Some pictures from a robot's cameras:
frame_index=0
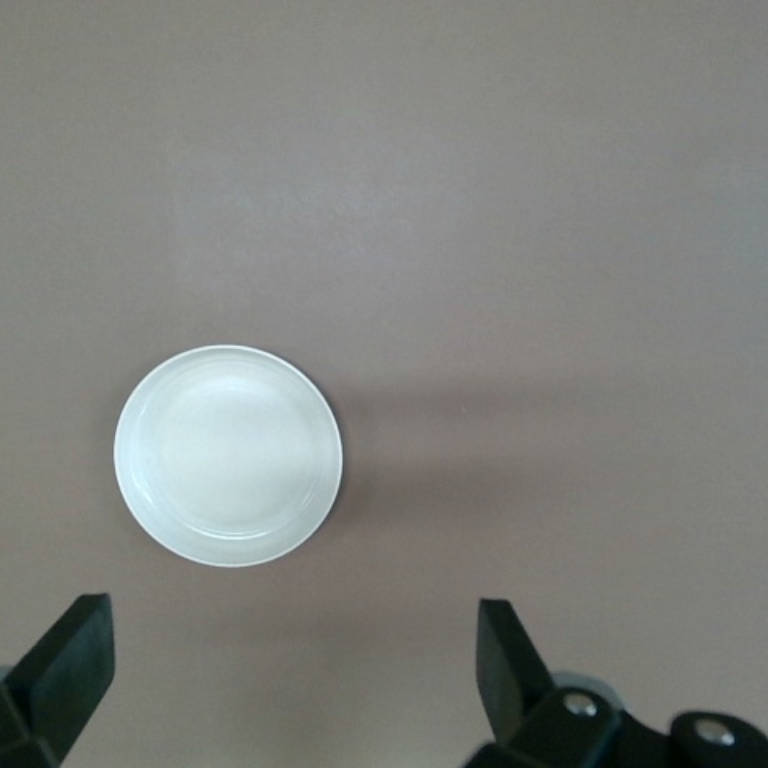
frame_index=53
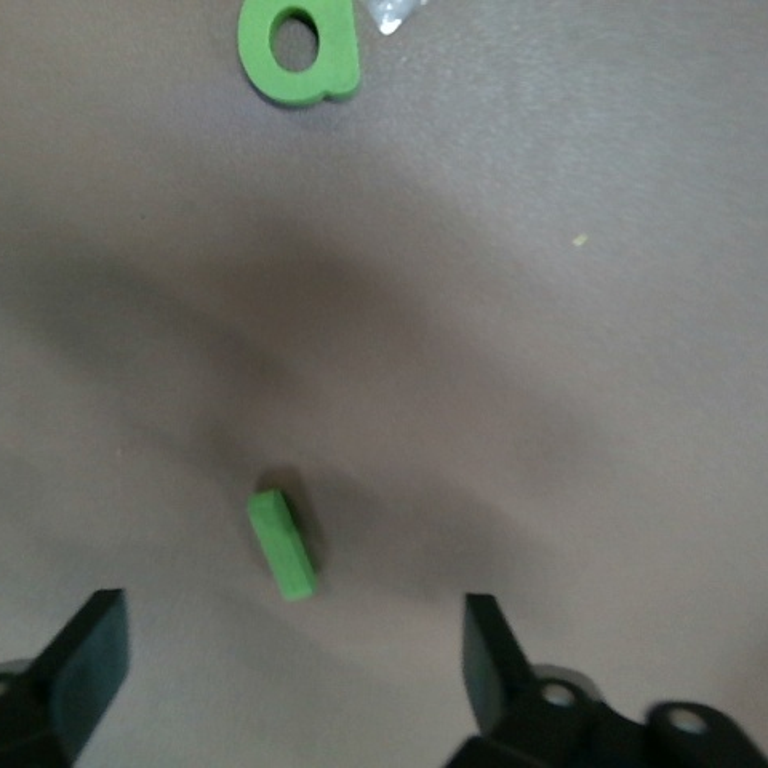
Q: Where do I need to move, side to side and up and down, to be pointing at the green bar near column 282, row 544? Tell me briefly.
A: It needs 0.5 centimetres to the left and 1.6 centimetres up.
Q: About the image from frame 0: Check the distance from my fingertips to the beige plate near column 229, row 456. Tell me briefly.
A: 40.4 centimetres in a straight line.
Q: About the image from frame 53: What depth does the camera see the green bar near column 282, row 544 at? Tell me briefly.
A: Depth: 16.7 centimetres.
